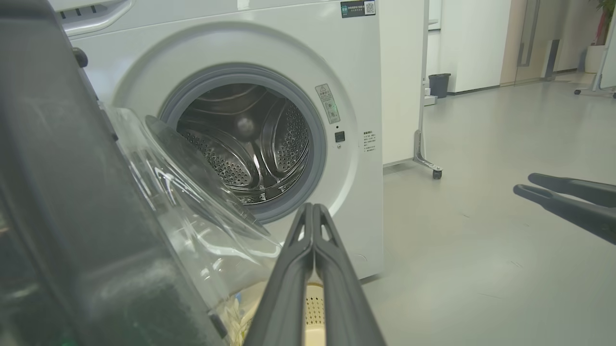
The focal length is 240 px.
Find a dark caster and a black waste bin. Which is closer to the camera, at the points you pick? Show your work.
Dark caster: pixel (436, 173), depth ≈ 123.1 cm
Black waste bin: pixel (439, 85), depth ≈ 292.7 cm
Depths: 123.1 < 292.7
Closer to the camera: dark caster
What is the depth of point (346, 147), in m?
0.521
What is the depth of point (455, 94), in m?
3.014
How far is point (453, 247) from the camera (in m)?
0.813
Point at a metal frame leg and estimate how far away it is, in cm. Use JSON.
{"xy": [417, 146], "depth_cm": 130.8}
